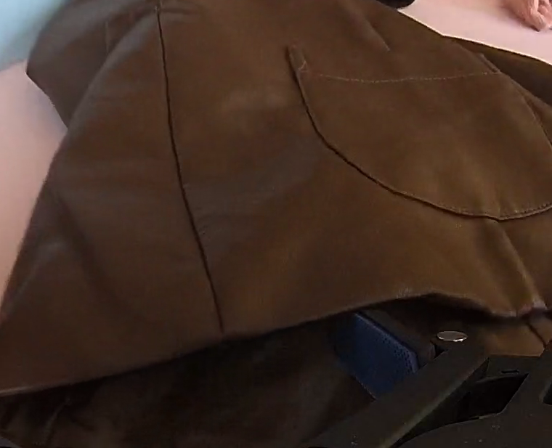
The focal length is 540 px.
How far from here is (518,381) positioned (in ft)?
0.30

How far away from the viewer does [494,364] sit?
9.8cm

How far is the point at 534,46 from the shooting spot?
45.7 centimetres

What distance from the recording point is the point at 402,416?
7.7cm

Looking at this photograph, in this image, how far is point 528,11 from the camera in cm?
49.5

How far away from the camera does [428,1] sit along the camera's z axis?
1.751 feet

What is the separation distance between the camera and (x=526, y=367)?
0.09 meters
